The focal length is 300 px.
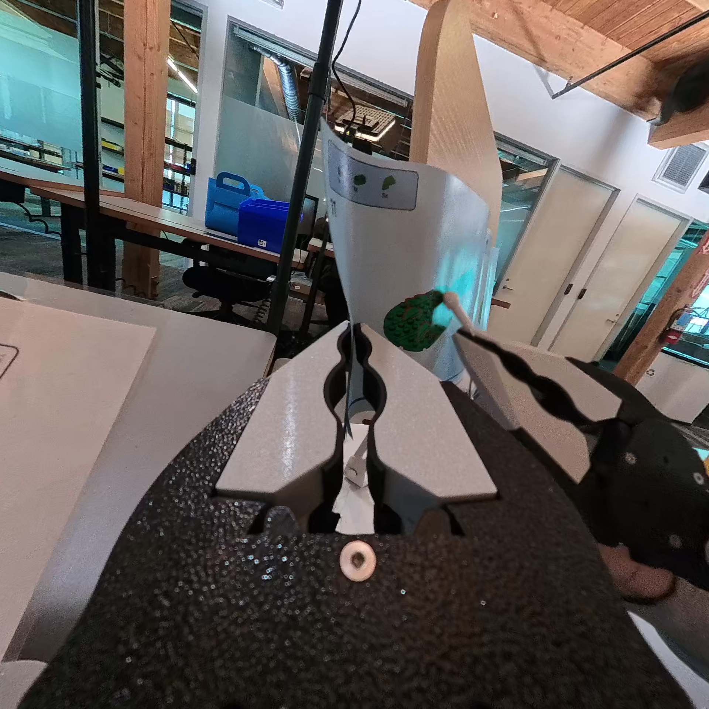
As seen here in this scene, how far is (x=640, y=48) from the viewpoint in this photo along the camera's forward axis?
2.342 meters

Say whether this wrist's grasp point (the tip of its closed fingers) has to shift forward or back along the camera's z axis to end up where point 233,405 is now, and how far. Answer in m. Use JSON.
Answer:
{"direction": "back", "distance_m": 0.066}

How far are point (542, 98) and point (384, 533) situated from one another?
182.15 inches

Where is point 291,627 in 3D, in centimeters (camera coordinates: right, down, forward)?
(-0.9, 3.9, 4.3)

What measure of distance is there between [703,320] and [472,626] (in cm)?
627.9

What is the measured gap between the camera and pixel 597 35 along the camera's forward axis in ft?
9.818

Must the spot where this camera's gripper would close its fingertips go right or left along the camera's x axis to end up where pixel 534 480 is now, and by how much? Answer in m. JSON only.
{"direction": "right", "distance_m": 0.040}

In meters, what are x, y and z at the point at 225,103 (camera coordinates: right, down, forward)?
(-1.302, -2.534, 3.009)

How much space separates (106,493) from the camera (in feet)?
0.664

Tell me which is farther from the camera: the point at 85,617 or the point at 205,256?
the point at 205,256

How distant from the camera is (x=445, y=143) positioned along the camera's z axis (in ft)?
0.540

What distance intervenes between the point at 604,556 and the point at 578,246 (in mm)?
5041

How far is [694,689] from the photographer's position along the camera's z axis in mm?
244

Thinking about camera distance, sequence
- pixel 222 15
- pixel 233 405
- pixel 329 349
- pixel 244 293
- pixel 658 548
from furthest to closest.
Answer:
pixel 222 15
pixel 244 293
pixel 658 548
pixel 329 349
pixel 233 405

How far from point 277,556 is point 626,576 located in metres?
0.230

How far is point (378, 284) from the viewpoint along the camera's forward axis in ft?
0.465

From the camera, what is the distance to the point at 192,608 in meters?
0.044

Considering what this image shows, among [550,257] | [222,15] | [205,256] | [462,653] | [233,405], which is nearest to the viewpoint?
[462,653]

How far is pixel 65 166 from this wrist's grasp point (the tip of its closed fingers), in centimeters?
486.0

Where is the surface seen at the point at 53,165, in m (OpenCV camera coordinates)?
(-3.014, -1.887, 2.977)

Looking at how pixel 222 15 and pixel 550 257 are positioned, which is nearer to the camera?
pixel 222 15

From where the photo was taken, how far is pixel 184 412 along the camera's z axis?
0.974 ft

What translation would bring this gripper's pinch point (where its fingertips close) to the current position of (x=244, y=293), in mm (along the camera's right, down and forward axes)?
(-710, -377, 1769)

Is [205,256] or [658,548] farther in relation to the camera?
[205,256]

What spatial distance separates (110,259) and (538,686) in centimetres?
225.1

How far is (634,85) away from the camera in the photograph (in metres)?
3.201

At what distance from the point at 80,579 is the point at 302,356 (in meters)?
0.181
